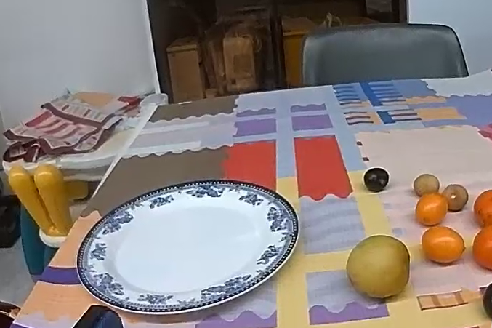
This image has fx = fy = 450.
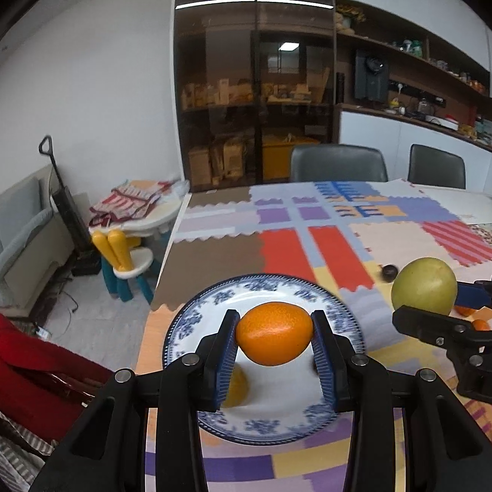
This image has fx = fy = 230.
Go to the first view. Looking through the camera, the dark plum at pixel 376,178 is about 48.4 centimeters away.
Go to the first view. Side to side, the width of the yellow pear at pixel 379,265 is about 4.9 centimeters.
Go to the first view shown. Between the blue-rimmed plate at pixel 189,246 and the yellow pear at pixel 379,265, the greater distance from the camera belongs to the blue-rimmed plate.
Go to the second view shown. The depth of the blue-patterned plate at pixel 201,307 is 27.5 centimeters.
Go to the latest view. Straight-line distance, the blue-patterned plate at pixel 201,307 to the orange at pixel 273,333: 20.5 centimeters.
